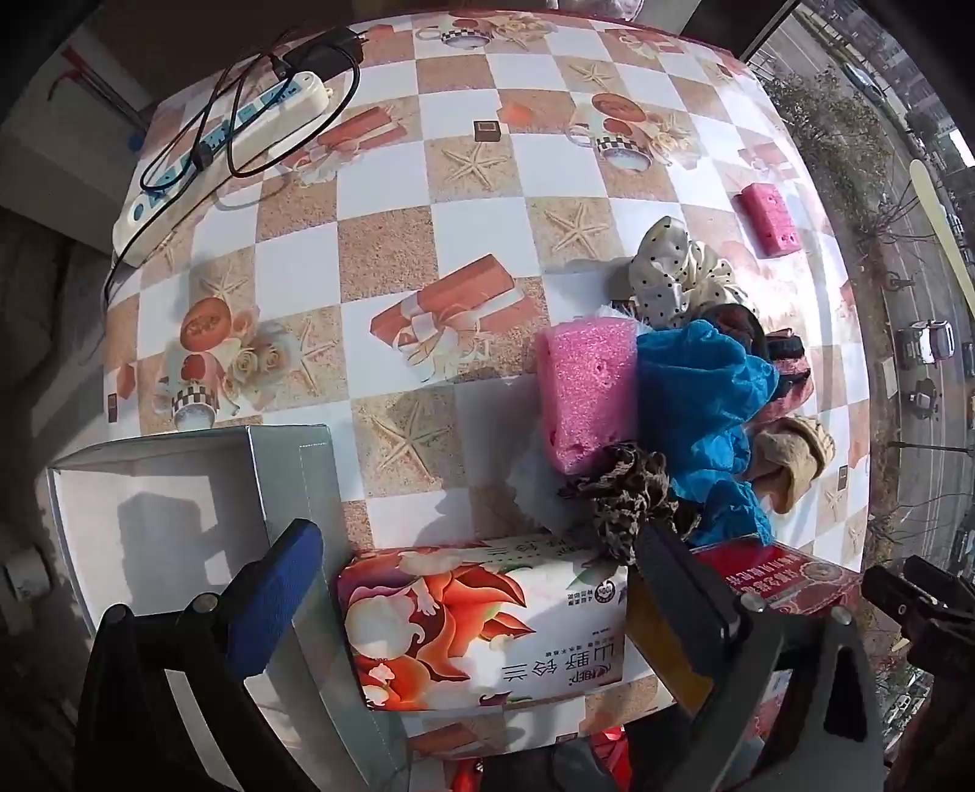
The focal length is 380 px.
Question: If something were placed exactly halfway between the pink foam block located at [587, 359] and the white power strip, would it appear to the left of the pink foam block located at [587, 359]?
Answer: Yes.

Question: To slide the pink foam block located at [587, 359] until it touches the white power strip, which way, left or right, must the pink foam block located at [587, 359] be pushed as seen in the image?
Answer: Left.

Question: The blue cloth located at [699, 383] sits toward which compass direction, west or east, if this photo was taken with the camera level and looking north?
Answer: East.

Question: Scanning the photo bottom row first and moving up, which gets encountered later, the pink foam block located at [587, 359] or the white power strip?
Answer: The white power strip.

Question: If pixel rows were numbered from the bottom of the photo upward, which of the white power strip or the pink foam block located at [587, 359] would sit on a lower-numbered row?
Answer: The pink foam block.

